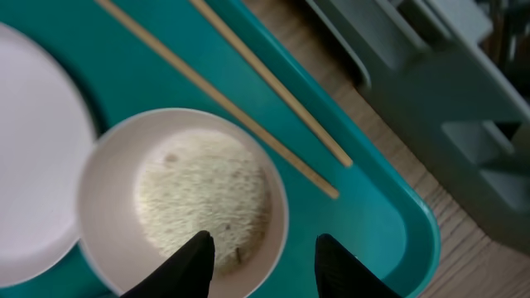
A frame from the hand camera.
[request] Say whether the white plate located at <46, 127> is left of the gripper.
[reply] yes
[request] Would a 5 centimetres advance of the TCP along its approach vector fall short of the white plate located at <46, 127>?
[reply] yes
